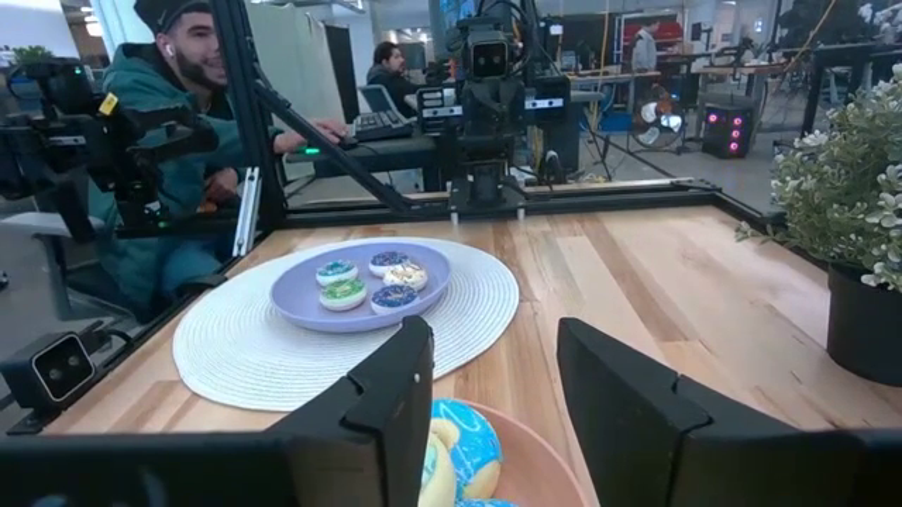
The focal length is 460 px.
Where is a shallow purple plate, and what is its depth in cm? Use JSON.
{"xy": [296, 288], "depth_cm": 51.1}
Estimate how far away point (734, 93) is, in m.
3.522
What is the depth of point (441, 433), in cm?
27.1
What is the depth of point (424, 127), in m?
0.562
